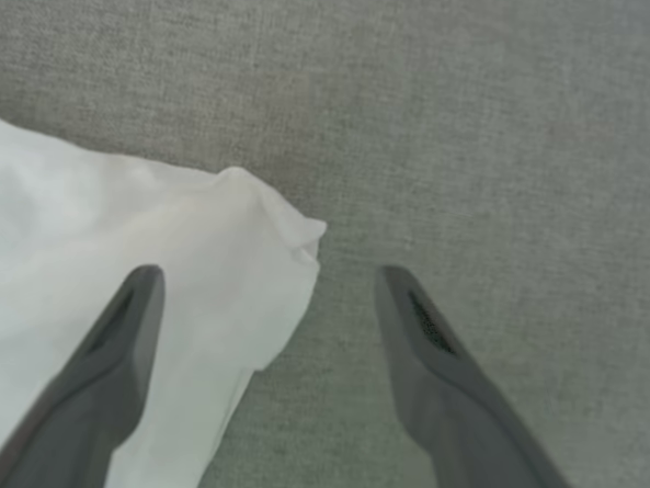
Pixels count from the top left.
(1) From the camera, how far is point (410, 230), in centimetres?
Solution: 16.3 centimetres
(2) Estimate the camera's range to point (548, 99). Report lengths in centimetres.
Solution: 17.8 centimetres
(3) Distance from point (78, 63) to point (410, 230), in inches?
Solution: 4.1 inches
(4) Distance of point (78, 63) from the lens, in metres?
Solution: 0.139 metres
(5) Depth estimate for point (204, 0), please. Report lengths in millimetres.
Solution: 149 millimetres
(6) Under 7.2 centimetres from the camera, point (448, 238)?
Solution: No
